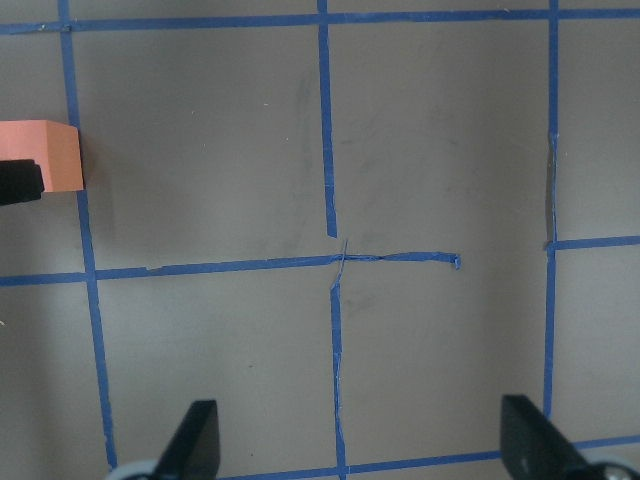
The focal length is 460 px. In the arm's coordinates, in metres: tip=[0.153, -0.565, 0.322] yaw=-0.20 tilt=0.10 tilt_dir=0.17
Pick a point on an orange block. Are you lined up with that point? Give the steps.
Orange block: at (47, 142)
Spot straight below the gripper: (307, 276)
Offset right in the picture ≈ -0.220 m
Offset up in the picture ≈ 0.132 m
Picture right, in the arm's axes = (cos(yaw), sin(yaw)) = (cos(-0.20), sin(-0.20)) = (0.980, -0.199)
Picture up, in the arm's axes = (-sin(yaw), cos(yaw)) = (0.199, 0.980)
Move = offset right · picture right + offset up · picture up = -0.220 · (0.980, -0.199) + 0.132 · (0.199, 0.980) = (-0.189, 0.173) m
New position = tip + move = (0.153, -0.565) + (-0.189, 0.173) = (-0.036, -0.392) m
Length of the move = √((-0.189)² + 0.173²) = 0.256 m
Lined up (within 0.02 m)? 0.256 ≥ 0.02, so no
